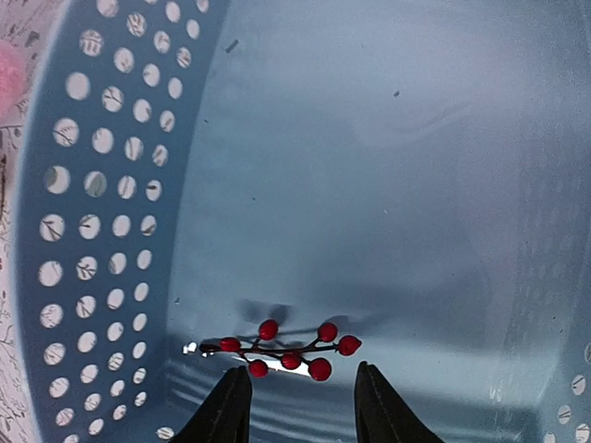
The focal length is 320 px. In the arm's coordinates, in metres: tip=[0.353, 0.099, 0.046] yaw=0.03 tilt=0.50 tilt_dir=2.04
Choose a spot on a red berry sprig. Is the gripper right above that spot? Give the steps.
Red berry sprig: at (288, 351)
Spot straight below the gripper: (318, 343)
Error right in the image ≈ -0.013 m
Error up in the image ≈ -0.005 m
Image right, in the arm's axes = (cos(yaw), sin(yaw)) = (cos(0.03), sin(0.03)) = (1.000, 0.030)
Image up, in the arm's axes = (-sin(yaw), cos(yaw)) = (-0.030, 1.000)
Move = error right * image right + error up * image up = -0.013 * (1.000, 0.030) + (-0.005) * (-0.030, 1.000) = (-0.013, -0.005) m
Target = tip + move = (0.353, 0.099) + (-0.013, -0.005) = (0.340, 0.094) m
Distance to move = sqrt((-0.013)^2 + (-0.005)^2) = 0.014 m
Lined up (within 0.02 m)? 0.014 < 0.02, so yes
